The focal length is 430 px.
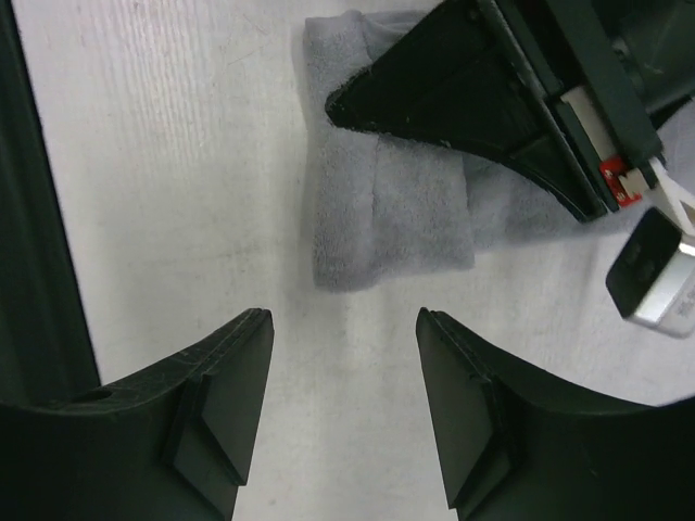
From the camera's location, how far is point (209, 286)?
0.246 meters

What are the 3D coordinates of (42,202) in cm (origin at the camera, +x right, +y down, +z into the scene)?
(-15.6, -2.9, 21.9)

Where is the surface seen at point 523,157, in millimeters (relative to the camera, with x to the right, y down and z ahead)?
(70, -40, 168)

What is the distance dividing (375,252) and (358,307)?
5.3cm

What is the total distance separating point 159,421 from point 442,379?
7.5 cm

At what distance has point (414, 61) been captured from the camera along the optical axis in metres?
0.171

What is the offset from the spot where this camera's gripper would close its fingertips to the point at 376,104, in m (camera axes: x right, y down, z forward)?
(0.016, -0.086, 0.037)

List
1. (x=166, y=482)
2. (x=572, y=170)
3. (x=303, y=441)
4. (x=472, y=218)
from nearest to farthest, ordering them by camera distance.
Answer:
(x=166, y=482)
(x=572, y=170)
(x=472, y=218)
(x=303, y=441)

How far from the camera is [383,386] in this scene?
0.939ft

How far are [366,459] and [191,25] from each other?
28.9 centimetres

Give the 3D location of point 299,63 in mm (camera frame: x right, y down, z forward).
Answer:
(-23, -99, 214)

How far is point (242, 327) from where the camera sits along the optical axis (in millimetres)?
119

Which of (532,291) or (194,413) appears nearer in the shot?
(194,413)

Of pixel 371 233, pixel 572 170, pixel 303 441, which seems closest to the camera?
pixel 572 170

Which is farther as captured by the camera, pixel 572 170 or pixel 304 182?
pixel 304 182

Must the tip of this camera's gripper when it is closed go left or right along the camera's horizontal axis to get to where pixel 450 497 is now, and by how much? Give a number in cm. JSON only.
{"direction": "right", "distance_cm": 3.0}

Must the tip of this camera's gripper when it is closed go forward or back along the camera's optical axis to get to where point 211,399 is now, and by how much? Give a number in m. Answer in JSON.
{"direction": "back", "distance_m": 0.061}

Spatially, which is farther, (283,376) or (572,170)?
(283,376)

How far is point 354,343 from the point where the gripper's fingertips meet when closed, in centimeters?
12.8

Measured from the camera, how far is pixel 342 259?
212 millimetres

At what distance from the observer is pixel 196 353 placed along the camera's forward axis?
0.326 feet

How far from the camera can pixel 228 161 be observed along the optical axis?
22.5cm

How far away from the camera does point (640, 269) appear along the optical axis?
0.172m

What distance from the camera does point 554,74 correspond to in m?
0.149

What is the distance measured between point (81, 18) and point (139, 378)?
192mm

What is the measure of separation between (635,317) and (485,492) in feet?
0.414

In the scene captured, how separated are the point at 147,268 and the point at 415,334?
166 mm
